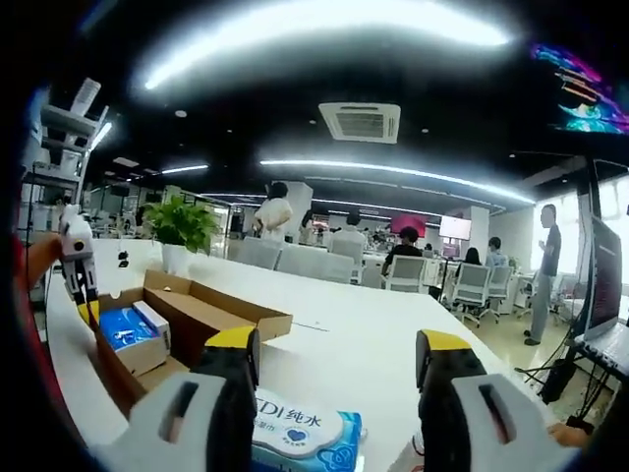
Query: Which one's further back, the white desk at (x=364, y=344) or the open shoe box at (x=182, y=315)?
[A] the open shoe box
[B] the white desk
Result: [B]
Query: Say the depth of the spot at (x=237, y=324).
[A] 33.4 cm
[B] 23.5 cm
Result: [A]
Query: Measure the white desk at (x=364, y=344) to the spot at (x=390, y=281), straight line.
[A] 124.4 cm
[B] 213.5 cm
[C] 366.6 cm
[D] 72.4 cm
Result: [B]
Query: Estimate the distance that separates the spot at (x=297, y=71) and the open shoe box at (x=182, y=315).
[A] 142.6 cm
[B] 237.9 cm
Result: [B]
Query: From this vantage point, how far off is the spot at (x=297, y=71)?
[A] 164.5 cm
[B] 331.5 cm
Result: [A]
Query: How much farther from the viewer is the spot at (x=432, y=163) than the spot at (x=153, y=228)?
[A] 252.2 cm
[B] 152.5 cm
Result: [A]
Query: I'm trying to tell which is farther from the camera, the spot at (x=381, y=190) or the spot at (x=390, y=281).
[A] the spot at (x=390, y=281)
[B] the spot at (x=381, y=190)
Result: [B]
